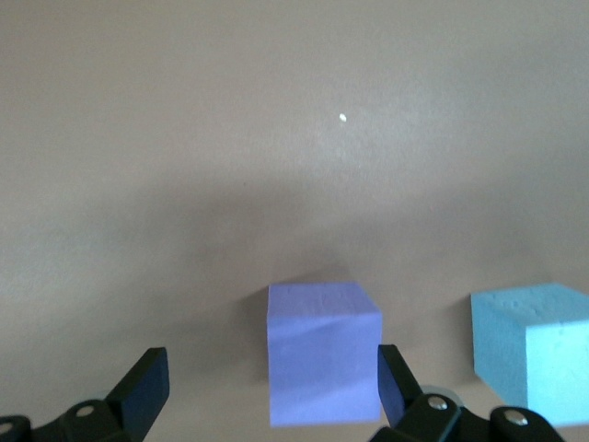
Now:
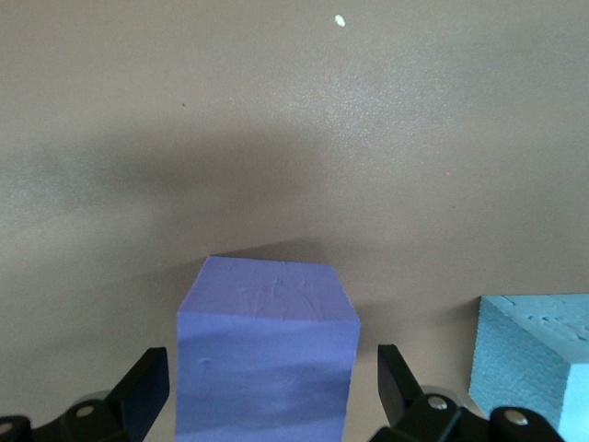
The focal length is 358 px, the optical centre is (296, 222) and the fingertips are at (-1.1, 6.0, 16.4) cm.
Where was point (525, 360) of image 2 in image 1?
[502, 334]
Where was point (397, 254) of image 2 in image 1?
[403, 269]
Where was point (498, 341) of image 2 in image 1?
[485, 324]
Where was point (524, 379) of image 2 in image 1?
[504, 349]
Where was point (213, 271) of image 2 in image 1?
[277, 294]
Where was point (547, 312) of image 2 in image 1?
[517, 298]
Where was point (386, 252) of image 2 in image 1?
[395, 269]
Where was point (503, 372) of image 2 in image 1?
[492, 347]
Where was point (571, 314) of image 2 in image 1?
[534, 297]
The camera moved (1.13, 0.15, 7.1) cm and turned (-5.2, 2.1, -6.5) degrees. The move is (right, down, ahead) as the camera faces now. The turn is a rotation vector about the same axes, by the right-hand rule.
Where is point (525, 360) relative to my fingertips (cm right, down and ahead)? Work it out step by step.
Match in image 1: (502, 334)
Lens distortion: small
Corrected for the turn = (502, 334) rotated by (5.2, -2.1, 6.5) degrees = (468, 318)
Parallax in x = 468 - 525 = -57 px
Pixels from centre = 468 - 296 = 172 px
Depth = (focal length * move right - pixels from centre * move ahead) / parallax = (358 * 1.13 - 172 * 7.1) / (-57) = (404.54 - 1221.2) / (-57) = -816.66 / (-57) = 14.3 cm
Right of the camera: about 9.3 cm
Down from the camera: about 5.6 cm
Offset = (right, down, depth) - fingertips = (9.3, 5.6, 14.3) - (-1.1, 6.0, 16.4) = (10.4, -0.4, -2.1) cm
Would closing now pinch that exact spot? no
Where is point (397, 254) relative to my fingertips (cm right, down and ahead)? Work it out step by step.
Match in image 1: (403, 269)
Lens distortion: small
Corrected for the turn = (403, 269) rotated by (5.2, -2.1, 6.5) degrees = (384, 247)
Parallax in x = 384 - 397 = -13 px
Pixels from centre = 384 - 296 = 88 px
Depth = (focal length * move right - pixels from centre * move ahead) / parallax = (358 * 1.13 - 88 * 7.1) / (-13) = (404.54 - 624.8) / (-13) = -220.26 / (-13) = 16.9 cm
Right of the camera = (x - centre x) * depth / focal length = (397 - 296) * 16.9 / 358 = 4.8 cm
Down from the camera = (y - centre y) * depth / focal length = (254 - 222) * 16.9 / 358 = 1.5 cm
Offset = (right, down, depth) - fingertips = (4.8, 1.5, 16.9) - (-1.1, 6.0, 16.4) = (5.9, -4.5, 0.5) cm
Would closing now pinch that exact spot? no
